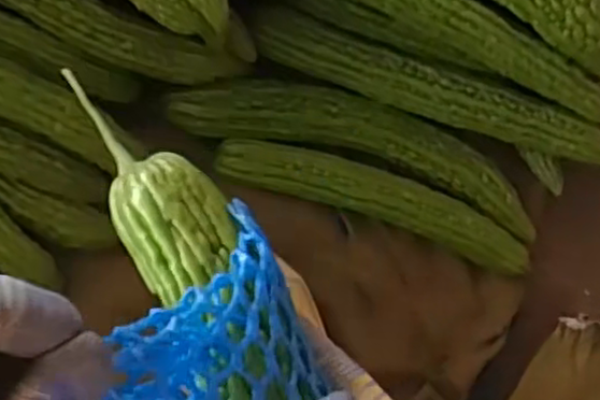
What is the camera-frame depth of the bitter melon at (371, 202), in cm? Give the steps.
Edges: (221, 144), (527, 252)
Physical size across the line of sight ≈ 28.5 cm
Apparent size = √((527 - 221)² + (252 - 144)²) = 324 px
Focal length ≈ 750 px
Distance = focal length · physical size / apparent size = 750 · 28.5 / 324 = 66.0 cm
